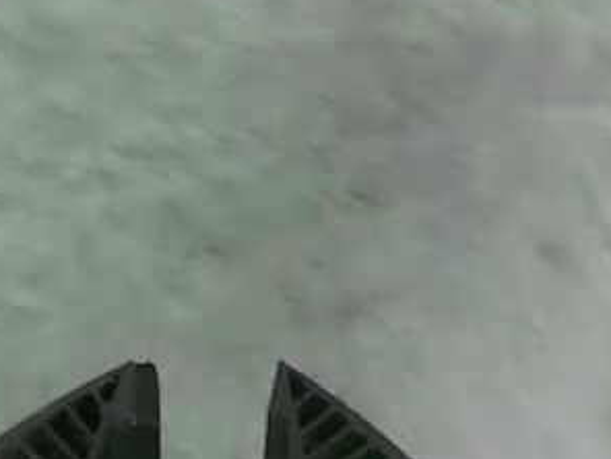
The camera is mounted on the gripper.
Query: The spot at (168, 267) or the spot at (597, 110): which one is farther away from the camera? Answer in JSON.
Result: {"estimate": "spot at (597, 110)"}
Query: How far apart are the spot at (395, 426) and the spot at (360, 182) in real space, point to point? (Unit: centimetres) Answer in JSON.
Result: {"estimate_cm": 8.1}
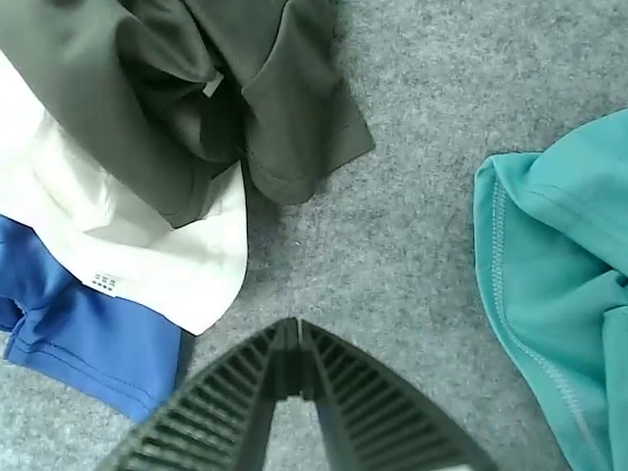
Query: The spot at (513, 405) or the spot at (66, 47): which one is farther away from the camera? Answer in JSON.
Result: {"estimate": "spot at (513, 405)"}
Query: How far apart are the spot at (450, 236) and the spot at (532, 336) in real space, point to point? (Unit: centimetres) Answer in JSON.
Result: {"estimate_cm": 6.6}
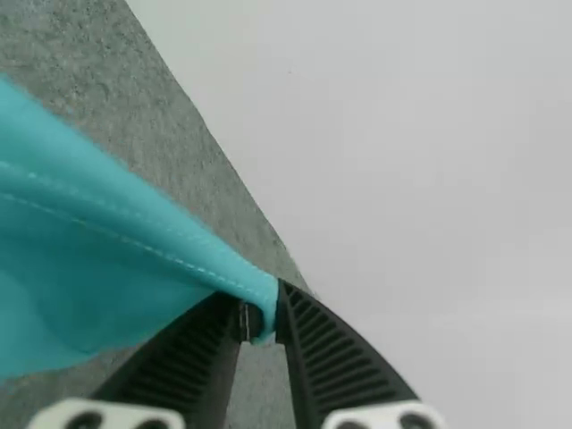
Query: The spot at (317, 199) or the spot at (154, 355): which one is farther away from the camera? Answer in JSON.
Result: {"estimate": "spot at (317, 199)"}
Query: How far apart are the spot at (317, 199) and the spot at (396, 186) in real space, point to point? (Unit: centimetres) Answer in JSON.
Result: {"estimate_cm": 10.4}
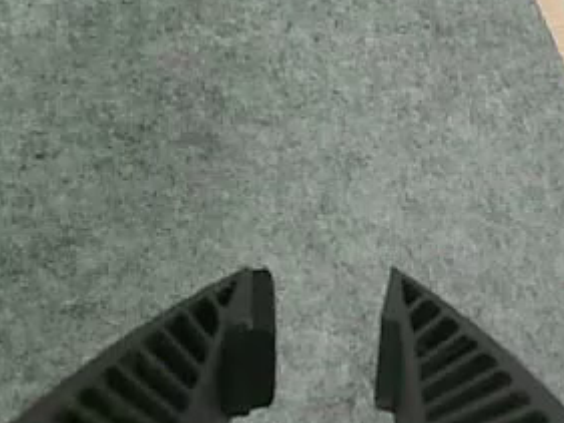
Query: How far apart are the spot at (23, 311) and the spot at (99, 87) in real space, point to point? (Unit: centimetres) Answer in JSON.
Result: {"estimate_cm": 9.7}
